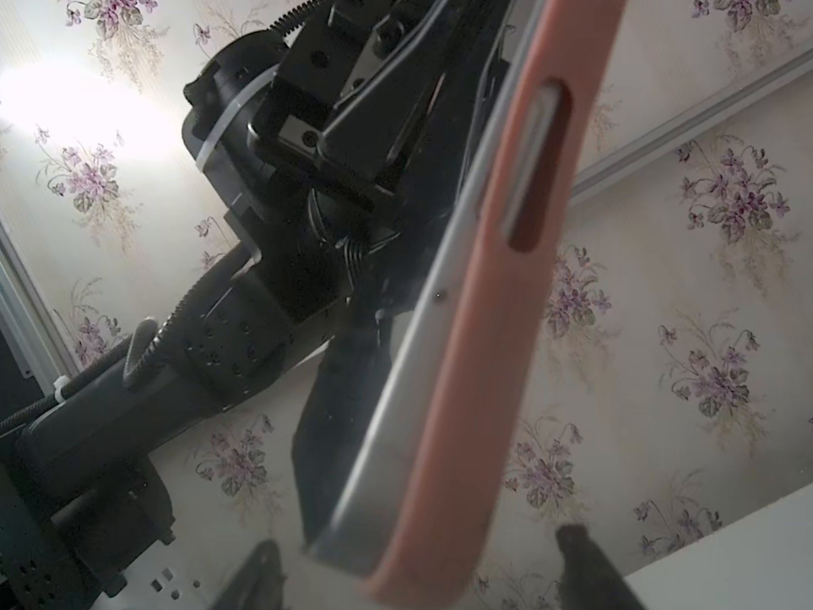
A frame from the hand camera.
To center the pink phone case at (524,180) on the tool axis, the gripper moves 14 millimeters right and 63 millimeters up.
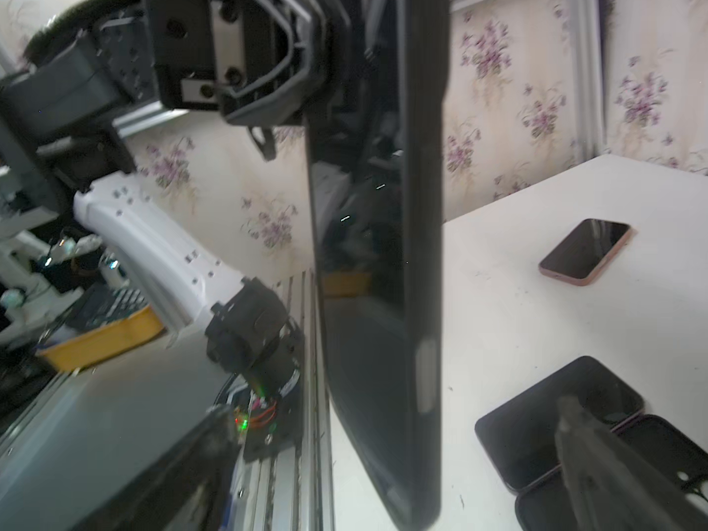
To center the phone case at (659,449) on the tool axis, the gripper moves 217 millimeters right and 181 millimeters down.
